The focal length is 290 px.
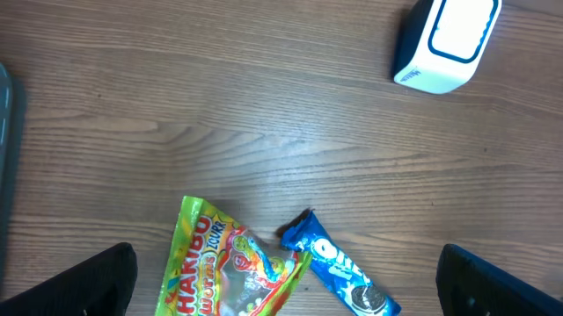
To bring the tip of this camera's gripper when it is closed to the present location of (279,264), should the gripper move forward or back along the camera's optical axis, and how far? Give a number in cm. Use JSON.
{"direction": "forward", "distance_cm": 23.2}

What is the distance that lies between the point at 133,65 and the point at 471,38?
1.369ft

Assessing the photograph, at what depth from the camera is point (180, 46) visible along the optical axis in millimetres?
358

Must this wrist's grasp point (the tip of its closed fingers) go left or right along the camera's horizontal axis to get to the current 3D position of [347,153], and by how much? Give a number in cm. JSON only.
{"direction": "right", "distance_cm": 8.9}

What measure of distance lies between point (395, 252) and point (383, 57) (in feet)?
0.916

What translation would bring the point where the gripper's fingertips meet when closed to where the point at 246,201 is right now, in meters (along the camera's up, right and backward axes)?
(-0.020, -0.046, -0.271)

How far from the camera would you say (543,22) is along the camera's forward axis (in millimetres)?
465

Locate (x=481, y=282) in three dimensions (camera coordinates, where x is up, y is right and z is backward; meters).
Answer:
(-0.032, 0.051, -0.072)

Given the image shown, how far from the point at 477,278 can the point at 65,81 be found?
42.0 centimetres

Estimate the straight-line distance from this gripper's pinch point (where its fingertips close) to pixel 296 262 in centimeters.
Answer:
25.9

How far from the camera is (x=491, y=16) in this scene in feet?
1.133

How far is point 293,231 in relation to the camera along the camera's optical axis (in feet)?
1.187

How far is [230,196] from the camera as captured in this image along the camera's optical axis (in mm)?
363

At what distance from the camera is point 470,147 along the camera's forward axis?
1.416ft

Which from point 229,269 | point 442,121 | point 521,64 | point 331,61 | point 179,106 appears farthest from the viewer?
point 521,64

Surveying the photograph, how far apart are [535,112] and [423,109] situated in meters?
0.204

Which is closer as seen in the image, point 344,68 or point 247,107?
point 247,107

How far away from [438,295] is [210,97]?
0.332m

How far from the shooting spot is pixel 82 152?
33.3cm

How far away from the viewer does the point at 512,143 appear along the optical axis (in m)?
0.446

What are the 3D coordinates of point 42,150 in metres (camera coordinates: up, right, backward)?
(0.010, -0.277, -0.325)

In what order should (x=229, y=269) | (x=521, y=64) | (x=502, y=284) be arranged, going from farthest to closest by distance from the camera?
(x=521, y=64), (x=229, y=269), (x=502, y=284)

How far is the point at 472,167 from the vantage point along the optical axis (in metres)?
0.431

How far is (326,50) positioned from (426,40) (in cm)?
12.4

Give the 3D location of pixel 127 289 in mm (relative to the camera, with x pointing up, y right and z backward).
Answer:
(-41, -50, -90)

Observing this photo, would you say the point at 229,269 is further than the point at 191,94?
No

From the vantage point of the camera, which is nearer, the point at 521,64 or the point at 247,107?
the point at 247,107
